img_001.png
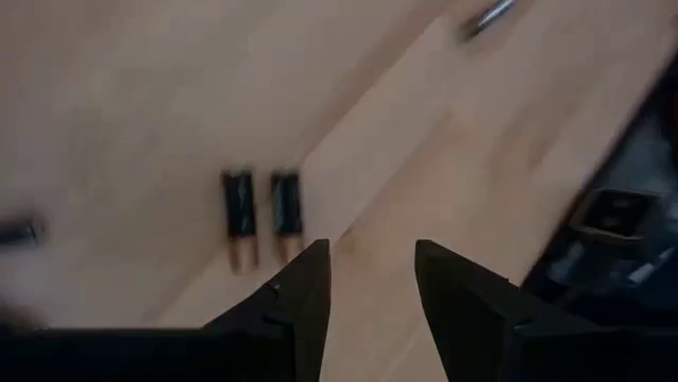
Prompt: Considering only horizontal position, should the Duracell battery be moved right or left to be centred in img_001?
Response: right

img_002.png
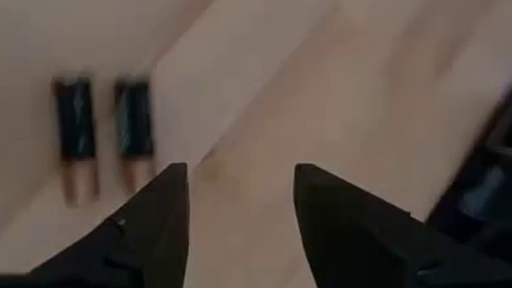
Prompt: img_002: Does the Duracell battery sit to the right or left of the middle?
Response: left

